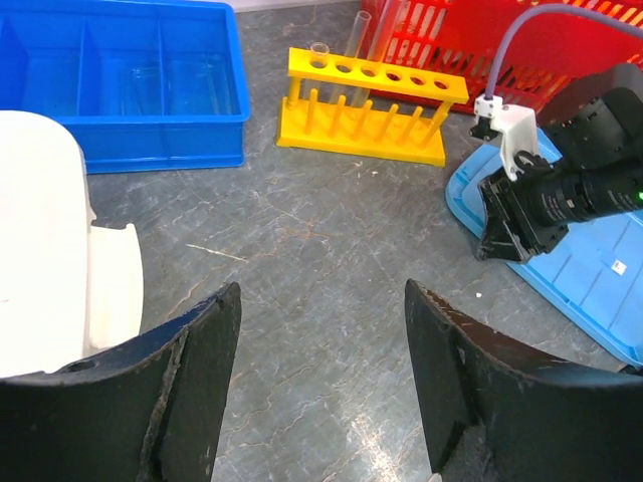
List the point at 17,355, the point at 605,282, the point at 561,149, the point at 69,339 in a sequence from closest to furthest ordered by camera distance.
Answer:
1. the point at 69,339
2. the point at 561,149
3. the point at 17,355
4. the point at 605,282

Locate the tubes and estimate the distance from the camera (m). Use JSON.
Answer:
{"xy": [358, 38], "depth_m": 0.512}

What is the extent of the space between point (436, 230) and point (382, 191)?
3.38 inches

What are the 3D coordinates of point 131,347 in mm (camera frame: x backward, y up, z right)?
(-87, -24, -44)

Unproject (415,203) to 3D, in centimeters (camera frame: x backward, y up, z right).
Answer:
(-51.6, 5.1, 11.5)

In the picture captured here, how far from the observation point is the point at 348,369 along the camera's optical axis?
15.80 inches

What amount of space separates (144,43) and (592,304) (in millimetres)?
664

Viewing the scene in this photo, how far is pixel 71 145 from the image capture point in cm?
25.4

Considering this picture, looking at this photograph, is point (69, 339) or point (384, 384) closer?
point (69, 339)

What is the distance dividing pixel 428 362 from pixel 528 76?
56.3cm

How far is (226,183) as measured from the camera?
472mm

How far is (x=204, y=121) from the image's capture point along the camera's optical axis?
0.400 metres

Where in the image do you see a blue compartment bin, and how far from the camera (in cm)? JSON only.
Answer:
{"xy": [121, 80], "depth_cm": 50.4}

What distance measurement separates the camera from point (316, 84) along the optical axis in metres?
0.577

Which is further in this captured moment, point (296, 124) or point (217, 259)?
point (296, 124)

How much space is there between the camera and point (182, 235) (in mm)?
431

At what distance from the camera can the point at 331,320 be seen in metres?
0.421

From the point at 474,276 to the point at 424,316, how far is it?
1.292 ft

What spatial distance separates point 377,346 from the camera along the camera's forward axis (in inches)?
16.46
